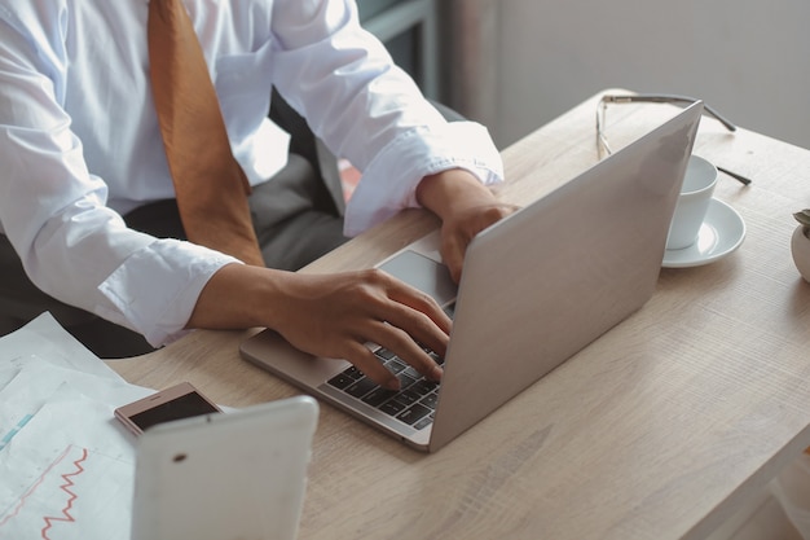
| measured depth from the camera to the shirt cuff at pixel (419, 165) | 1.58 m |
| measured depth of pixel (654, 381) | 1.34 m |
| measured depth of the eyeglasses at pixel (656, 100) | 1.71 m |
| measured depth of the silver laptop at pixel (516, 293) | 1.24 m |
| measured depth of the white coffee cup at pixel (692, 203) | 1.45 m |
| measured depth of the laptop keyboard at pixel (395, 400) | 1.32 m |
